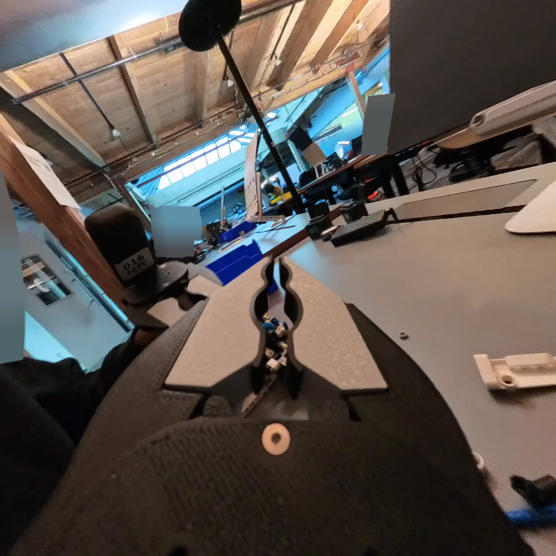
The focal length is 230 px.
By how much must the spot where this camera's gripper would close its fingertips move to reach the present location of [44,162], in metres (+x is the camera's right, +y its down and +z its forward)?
(-1.592, -0.776, 1.438)

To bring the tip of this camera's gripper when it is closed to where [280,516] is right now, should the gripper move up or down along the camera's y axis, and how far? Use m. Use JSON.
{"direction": "down", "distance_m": 0.055}

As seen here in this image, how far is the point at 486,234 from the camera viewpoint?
1.026 ft

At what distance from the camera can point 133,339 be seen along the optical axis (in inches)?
12.57

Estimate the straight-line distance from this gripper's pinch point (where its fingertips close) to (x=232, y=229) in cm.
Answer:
192.9

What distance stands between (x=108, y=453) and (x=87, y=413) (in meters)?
0.398

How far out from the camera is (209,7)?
4.176ft

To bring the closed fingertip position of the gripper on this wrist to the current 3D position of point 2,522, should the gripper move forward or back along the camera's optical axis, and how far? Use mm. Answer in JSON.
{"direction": "forward", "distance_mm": 45}

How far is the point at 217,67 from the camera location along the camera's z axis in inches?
170.19

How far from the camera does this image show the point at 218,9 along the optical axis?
1302 millimetres

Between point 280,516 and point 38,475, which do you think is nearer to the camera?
point 280,516

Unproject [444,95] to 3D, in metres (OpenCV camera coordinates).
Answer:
(0.198, -0.218, 0.278)

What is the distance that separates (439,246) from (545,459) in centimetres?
28.2

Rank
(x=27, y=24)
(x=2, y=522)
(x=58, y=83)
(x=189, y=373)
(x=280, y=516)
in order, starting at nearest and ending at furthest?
1. (x=280, y=516)
2. (x=189, y=373)
3. (x=2, y=522)
4. (x=27, y=24)
5. (x=58, y=83)

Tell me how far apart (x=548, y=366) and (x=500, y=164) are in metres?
3.287

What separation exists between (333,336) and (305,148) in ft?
10.007

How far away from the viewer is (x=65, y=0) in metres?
1.518

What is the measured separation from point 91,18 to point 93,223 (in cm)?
248.4

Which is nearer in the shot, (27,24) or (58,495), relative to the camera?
(58,495)

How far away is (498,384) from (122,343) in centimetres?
41.6

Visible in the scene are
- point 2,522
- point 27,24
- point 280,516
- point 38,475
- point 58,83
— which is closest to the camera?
point 280,516

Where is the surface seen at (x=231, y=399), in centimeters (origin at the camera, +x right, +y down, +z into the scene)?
(-1.4, 3.6, 6.9)

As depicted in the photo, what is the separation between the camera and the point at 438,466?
0.049 m

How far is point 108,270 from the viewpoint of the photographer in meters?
1.635

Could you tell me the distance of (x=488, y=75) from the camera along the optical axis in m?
0.236

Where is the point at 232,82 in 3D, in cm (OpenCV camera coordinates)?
(-94.6, -402.0, 480.8)

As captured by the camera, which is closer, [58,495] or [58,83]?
[58,495]
